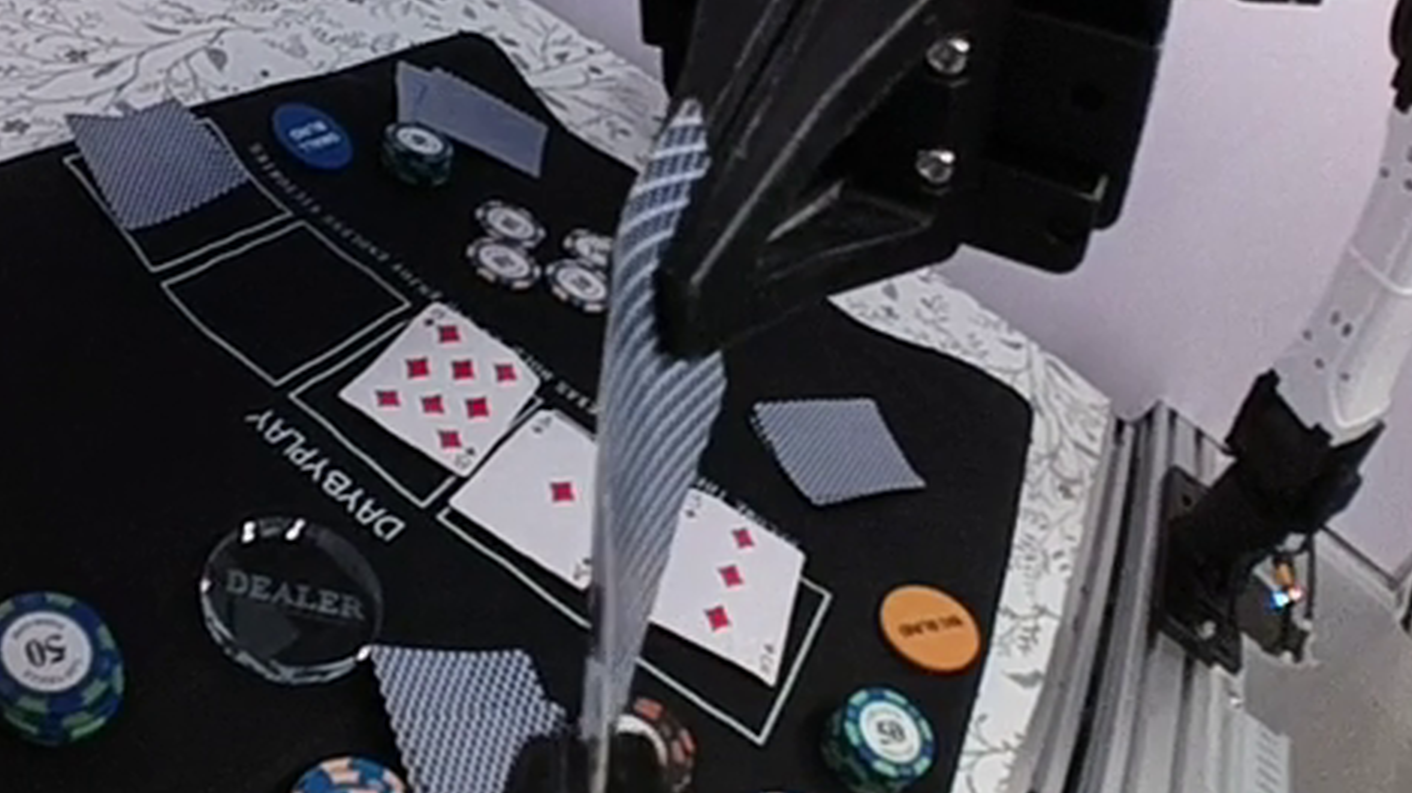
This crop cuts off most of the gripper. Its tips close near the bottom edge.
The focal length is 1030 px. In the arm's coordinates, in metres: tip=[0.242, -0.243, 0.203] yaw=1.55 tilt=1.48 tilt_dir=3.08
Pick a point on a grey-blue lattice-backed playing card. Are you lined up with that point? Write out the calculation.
Grey-blue lattice-backed playing card: at (831, 447)
Going straight down, the gripper lands: below the image
Offset right in the image ≈ 0.213 m
Offset up in the image ≈ 0.327 m
Image right, in the arm's axes = (cos(yaw), sin(yaw)) = (cos(1.55), sin(1.55)) = (0.021, 1.000)
Image up, in the arm's axes = (-sin(yaw), cos(yaw)) = (-1.000, 0.021)
Move = offset right × image right + offset up × image up = 0.213 × (0.021, 1.000) + 0.327 × (-1.000, 0.021) = (-0.323, 0.220) m
New position = tip + move = (0.242, -0.243) + (-0.323, 0.220) = (-0.081, -0.023) m
Distance to move = √((-0.323)² + 0.220²) = 0.391 m
Lined up (within 0.02 m)? 0.391 ≥ 0.02, so no
